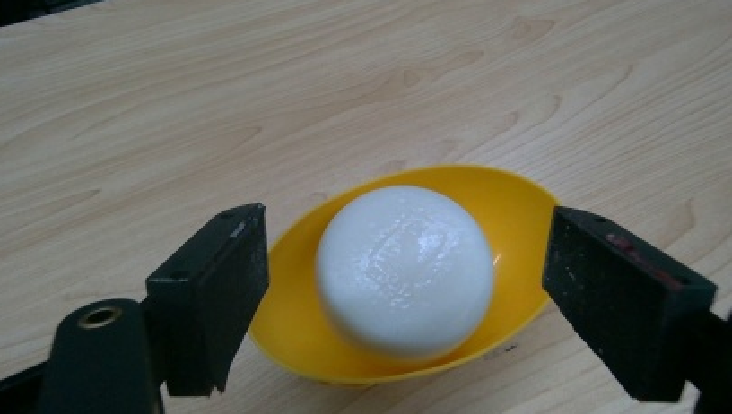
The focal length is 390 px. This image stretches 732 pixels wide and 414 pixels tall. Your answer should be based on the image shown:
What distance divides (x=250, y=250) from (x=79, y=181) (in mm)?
201

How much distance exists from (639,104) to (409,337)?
235 millimetres

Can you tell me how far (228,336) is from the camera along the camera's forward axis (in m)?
0.076

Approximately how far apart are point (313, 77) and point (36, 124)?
0.177 m

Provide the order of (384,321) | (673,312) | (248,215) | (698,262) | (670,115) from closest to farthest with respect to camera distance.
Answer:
1. (673,312)
2. (248,215)
3. (384,321)
4. (698,262)
5. (670,115)

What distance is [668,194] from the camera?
0.220 meters

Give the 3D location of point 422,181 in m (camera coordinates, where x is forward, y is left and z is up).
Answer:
(0.165, -0.024, 0.011)

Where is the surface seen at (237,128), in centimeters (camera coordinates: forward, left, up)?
(24.4, 8.0, 4.9)

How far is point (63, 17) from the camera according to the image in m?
0.295

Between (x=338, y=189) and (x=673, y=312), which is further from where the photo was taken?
(x=338, y=189)

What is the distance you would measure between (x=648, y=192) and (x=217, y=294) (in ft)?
0.794

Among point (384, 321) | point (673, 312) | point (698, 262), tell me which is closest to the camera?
point (673, 312)

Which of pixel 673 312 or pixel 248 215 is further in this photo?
pixel 248 215

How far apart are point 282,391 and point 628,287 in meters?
0.150

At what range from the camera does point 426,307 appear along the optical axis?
12.8 centimetres

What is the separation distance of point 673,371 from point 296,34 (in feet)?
0.939

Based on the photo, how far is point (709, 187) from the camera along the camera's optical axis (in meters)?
0.222

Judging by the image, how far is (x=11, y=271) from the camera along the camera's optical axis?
20.0cm

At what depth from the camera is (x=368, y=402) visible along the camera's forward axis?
171 mm

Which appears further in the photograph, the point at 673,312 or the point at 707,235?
the point at 707,235

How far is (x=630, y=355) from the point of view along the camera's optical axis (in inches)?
2.79

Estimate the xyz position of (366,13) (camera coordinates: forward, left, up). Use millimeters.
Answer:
(295, -1, 148)

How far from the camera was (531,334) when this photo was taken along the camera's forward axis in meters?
0.185
